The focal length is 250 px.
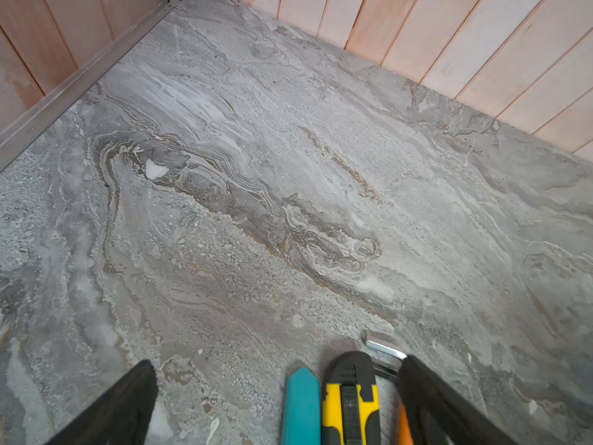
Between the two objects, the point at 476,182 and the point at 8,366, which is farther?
the point at 476,182

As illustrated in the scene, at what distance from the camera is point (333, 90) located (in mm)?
347

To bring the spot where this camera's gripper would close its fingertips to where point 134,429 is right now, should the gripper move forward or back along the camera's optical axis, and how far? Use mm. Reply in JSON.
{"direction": "back", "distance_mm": 17}

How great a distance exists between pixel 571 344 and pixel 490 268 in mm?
98

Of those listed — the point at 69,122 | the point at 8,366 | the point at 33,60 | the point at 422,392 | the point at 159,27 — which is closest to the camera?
the point at 422,392

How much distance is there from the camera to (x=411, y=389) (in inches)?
3.44

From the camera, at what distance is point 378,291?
236 mm

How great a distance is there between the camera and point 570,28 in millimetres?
359

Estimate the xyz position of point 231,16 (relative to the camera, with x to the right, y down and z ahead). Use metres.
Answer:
(-0.095, -0.277, 0.360)

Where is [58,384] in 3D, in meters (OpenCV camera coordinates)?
(-0.153, 0.097, 0.145)

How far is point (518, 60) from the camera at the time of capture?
1.291ft

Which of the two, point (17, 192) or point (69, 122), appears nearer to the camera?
point (17, 192)

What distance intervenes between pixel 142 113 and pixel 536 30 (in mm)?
510

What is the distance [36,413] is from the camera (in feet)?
0.447

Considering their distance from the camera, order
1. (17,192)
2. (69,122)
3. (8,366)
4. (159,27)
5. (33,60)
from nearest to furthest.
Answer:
(8,366) < (17,192) < (69,122) < (33,60) < (159,27)

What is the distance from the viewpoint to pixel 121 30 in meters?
0.351

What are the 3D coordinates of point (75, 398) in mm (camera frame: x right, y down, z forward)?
(-141, 105, 144)

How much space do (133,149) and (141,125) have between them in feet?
0.096

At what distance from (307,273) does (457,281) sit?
160 millimetres

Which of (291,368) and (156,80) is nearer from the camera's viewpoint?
(291,368)

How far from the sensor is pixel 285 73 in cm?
33.6

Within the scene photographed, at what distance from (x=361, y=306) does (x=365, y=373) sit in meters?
0.053

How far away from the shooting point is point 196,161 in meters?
0.242

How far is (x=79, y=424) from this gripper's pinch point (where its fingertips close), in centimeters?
5.9

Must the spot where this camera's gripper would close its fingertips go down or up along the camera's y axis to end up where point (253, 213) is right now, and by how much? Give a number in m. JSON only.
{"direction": "up", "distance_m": 0.061}

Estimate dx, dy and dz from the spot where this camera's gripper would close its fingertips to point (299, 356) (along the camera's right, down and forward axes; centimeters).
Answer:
(1.0, 4.5, 10.1)

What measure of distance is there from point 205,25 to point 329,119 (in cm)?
21.1
